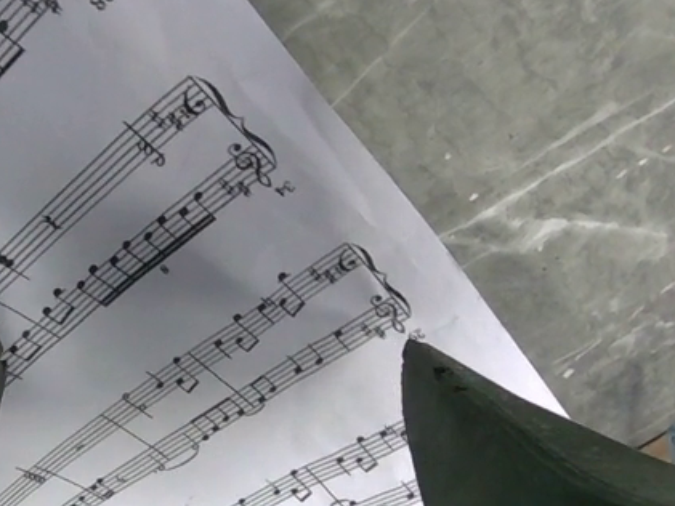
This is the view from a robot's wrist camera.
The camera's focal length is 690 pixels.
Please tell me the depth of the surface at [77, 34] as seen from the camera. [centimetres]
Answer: 11.3 cm.
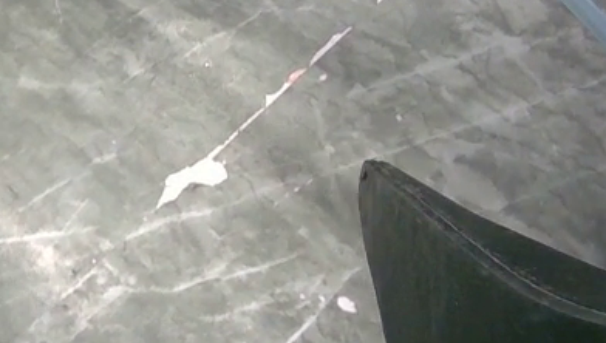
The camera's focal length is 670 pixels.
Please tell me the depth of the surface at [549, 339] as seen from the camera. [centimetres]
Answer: 7.9 cm.
